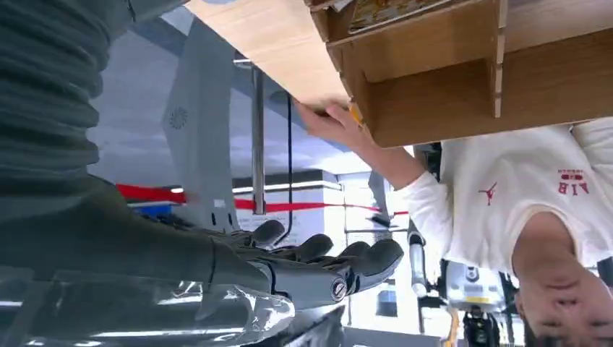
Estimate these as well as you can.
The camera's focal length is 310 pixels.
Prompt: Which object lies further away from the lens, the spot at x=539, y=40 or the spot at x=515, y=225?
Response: The spot at x=515, y=225.

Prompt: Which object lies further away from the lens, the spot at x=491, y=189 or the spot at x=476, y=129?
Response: The spot at x=491, y=189.

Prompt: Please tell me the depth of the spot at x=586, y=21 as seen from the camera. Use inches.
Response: Approximately 8.7 inches.

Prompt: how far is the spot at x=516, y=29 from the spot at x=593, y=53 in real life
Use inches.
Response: Roughly 2.2 inches.

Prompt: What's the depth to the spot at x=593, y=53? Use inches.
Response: Around 8.9 inches.

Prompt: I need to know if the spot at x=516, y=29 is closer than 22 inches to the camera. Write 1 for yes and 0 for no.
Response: 1

